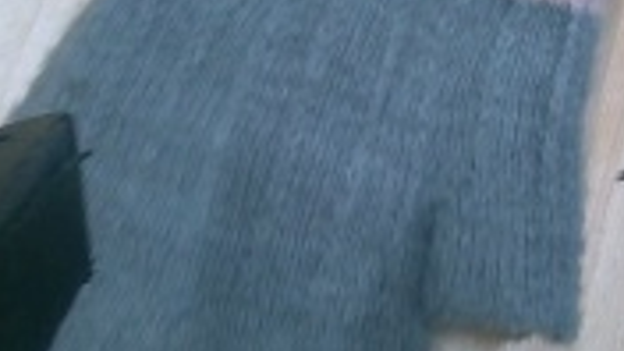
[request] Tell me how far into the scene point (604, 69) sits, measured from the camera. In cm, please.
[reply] 17.5 cm
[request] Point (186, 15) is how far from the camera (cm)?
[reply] 14.7 cm
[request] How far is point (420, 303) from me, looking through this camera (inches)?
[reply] 5.5 in
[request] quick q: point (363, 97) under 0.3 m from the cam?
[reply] yes
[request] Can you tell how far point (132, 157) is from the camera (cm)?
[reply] 14.1 cm
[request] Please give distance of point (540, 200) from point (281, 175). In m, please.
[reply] 0.049 m
